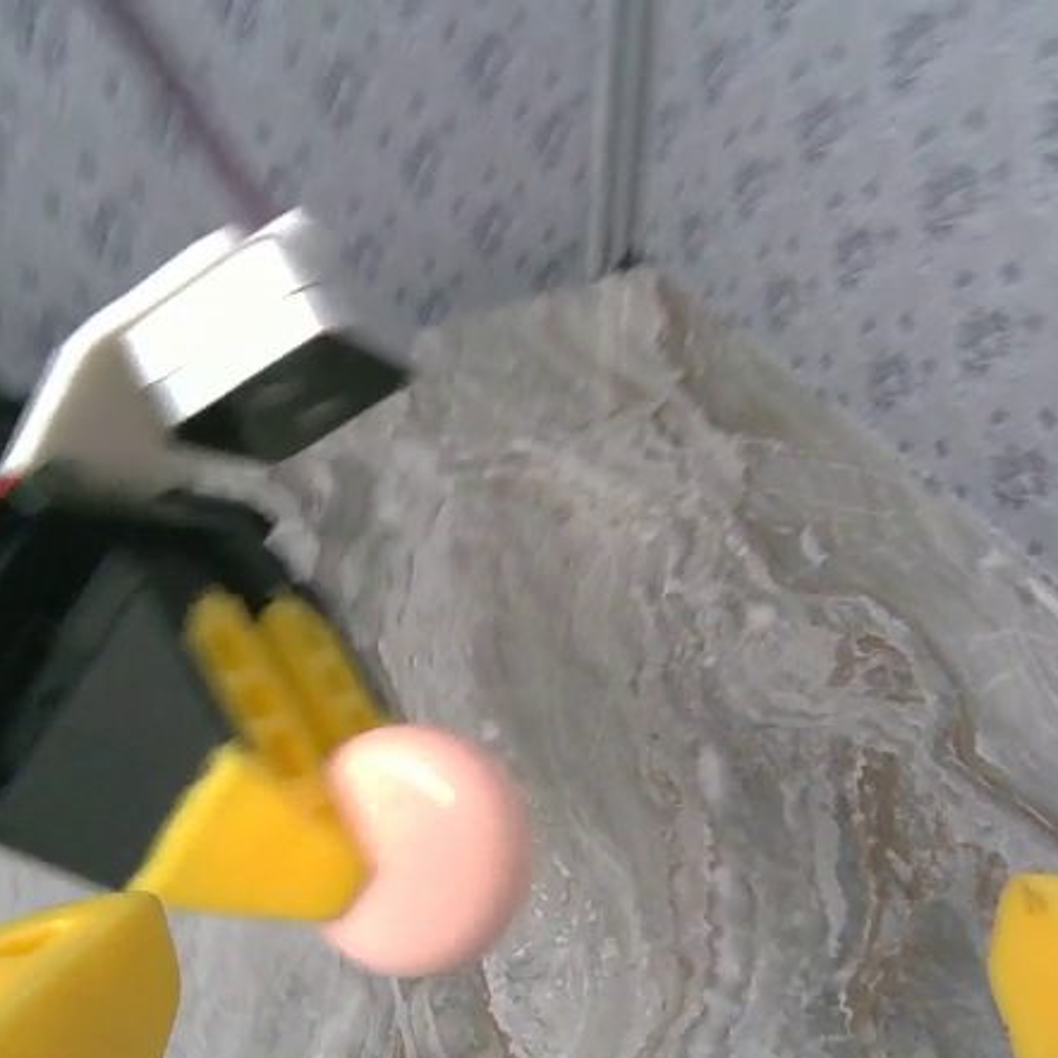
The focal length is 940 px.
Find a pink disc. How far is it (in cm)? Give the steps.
Pixel: (434, 812)
Edges: (425, 976), (432, 730)
Span in pixels = √((432 - 425)² + (976 - 730)²) = 246 px
Physical span ≈ 4.7 cm
Depth = focal length × physical span / span in pixels = 940 × 4.7 / 246 = 18.0 cm
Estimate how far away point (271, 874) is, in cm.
16.9
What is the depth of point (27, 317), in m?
0.64
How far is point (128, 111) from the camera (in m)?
0.59
